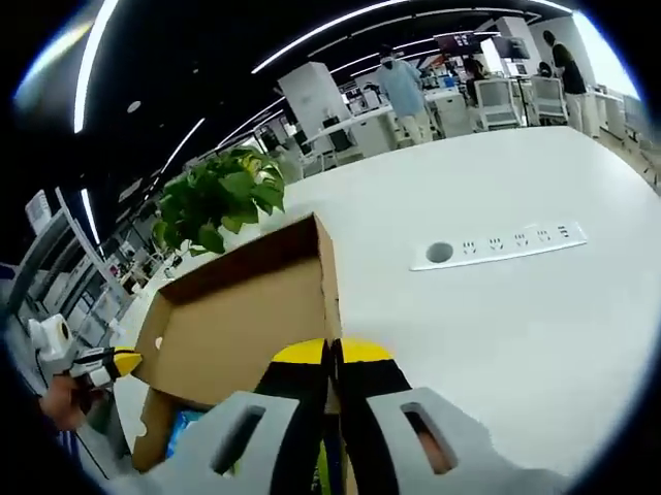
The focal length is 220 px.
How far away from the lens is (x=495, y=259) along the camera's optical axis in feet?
0.74

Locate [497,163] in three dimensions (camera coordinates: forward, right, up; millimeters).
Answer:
(384, 397, 192)

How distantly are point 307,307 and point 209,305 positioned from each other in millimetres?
151

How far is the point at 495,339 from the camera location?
0.16 meters

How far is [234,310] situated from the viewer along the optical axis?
0.21m

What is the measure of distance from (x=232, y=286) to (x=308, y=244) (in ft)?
0.37

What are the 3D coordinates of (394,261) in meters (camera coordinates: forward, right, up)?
(0.316, 0.093, -0.027)

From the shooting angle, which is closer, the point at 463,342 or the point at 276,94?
the point at 463,342

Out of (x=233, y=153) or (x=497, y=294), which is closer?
(x=497, y=294)

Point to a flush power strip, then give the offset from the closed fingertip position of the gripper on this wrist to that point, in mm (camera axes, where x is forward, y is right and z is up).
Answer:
(501, 245), offset (105, 222, 52)

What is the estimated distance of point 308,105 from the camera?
179.27 inches

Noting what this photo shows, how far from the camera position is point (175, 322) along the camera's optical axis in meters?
0.25

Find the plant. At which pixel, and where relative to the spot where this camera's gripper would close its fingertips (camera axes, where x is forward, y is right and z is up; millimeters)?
[219, 196], offset (281, -247, 155)

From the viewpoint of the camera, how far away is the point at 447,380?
0.15 metres

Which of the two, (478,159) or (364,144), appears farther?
(364,144)

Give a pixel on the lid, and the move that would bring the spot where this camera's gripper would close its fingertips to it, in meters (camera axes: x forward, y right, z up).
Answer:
[249,319], offset (0.063, -0.091, -0.018)

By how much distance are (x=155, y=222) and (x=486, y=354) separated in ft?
2.18

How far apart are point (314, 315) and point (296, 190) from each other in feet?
2.52

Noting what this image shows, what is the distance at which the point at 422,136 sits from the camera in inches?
83.46

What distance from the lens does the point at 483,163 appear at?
411 millimetres

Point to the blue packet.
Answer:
(181, 426)
